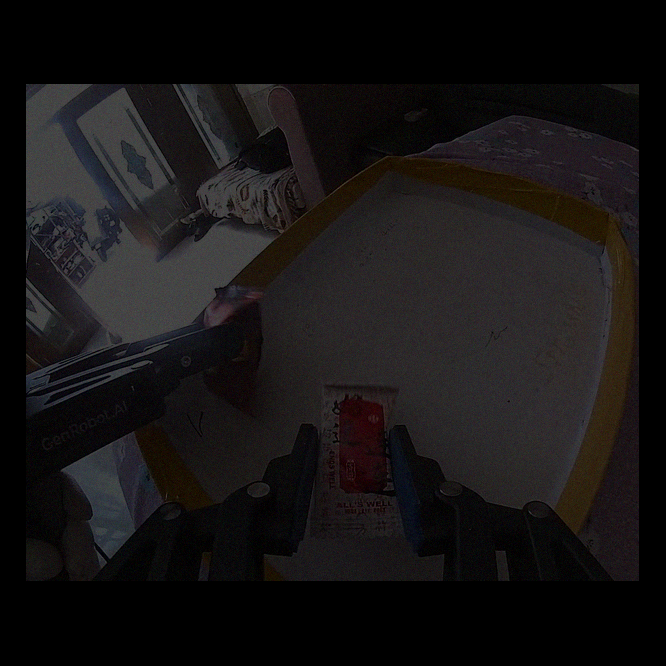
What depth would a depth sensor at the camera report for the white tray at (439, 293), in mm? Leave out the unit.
190

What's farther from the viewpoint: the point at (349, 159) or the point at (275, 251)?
point at (349, 159)

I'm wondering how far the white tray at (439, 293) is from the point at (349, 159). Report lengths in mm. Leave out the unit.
1284

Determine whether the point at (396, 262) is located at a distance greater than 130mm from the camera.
yes

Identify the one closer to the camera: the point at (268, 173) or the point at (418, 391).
point at (418, 391)

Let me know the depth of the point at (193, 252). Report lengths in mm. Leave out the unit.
2305

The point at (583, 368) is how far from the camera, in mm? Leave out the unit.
128

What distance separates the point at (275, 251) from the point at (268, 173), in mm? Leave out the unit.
1805

